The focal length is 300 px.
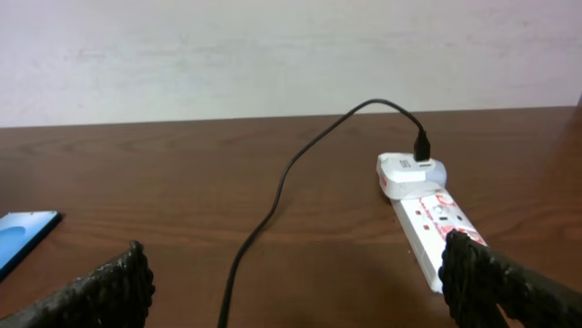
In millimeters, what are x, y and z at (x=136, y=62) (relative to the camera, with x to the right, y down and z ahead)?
(-296, -195, 573)

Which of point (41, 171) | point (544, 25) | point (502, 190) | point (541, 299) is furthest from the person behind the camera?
point (544, 25)

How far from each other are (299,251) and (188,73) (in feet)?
1.43

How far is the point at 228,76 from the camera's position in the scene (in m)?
0.58

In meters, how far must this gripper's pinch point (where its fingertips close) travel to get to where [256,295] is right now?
0.20

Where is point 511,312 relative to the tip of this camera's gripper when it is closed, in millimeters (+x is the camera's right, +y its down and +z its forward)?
(52, 0, -28)

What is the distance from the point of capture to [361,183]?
0.41 m

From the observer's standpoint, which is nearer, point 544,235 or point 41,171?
point 544,235

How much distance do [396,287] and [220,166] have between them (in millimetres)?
305

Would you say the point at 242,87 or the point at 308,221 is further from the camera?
the point at 242,87

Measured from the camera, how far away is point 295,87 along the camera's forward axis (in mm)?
593

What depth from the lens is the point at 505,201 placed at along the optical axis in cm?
36.0

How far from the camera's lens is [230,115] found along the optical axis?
0.63 meters

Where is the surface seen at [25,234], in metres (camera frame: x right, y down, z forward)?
(-0.308, 0.084, 0.343)

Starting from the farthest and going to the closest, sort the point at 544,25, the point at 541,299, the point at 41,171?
1. the point at 544,25
2. the point at 41,171
3. the point at 541,299

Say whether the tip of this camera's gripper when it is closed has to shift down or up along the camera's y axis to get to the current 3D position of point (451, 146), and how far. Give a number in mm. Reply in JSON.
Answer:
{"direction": "up", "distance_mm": 61}

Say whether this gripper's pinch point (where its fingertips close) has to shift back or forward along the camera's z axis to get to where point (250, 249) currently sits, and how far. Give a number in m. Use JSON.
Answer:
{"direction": "forward", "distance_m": 0.224}

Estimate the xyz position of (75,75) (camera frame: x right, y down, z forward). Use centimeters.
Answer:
(-42.9, -17.6, 58.8)

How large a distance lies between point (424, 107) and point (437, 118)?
51mm

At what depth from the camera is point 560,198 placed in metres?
0.36

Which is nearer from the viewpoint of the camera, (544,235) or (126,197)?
(544,235)

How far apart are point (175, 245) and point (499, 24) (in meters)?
0.64

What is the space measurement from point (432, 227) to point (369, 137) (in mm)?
250

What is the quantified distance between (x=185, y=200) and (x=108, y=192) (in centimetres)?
12.4

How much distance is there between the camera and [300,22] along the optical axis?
531mm

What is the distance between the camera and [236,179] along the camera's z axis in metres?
0.43

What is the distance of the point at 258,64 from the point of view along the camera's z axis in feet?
1.87
